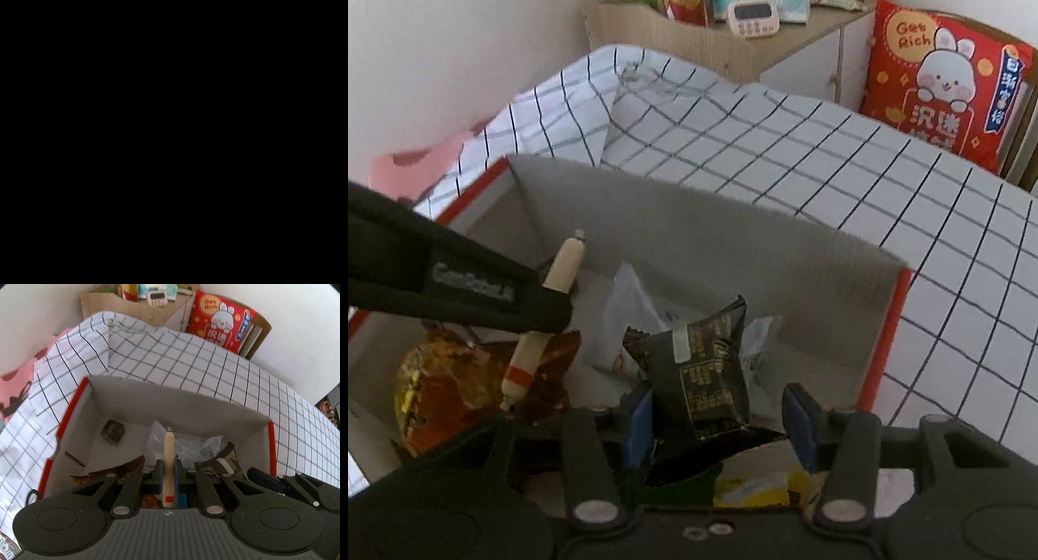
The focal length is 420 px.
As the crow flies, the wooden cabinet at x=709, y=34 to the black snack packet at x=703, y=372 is 501 mm.
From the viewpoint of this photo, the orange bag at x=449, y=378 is 183 mm away.
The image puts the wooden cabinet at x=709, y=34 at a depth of 488 mm.
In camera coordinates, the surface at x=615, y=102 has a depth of 454 mm.
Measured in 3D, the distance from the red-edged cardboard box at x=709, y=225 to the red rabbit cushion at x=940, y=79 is 765 mm.
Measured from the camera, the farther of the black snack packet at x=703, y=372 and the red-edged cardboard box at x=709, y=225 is the red-edged cardboard box.
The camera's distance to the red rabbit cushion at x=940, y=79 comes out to 674 mm.
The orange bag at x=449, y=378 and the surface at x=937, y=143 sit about 926 mm from each other.
